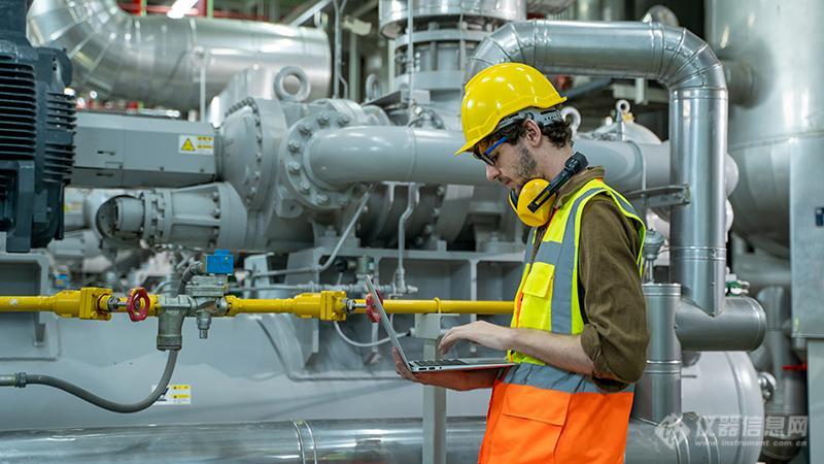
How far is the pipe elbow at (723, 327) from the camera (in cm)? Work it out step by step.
Edge pixels: (675, 323), (766, 323)
Physical size ≈ 34.1 cm
Apparent size = 766 - 675 = 91 px
Focal length ≈ 940 px
Distance from the camera = focal length × physical size / apparent size = 940 × 34.1 / 91 = 352.2 cm
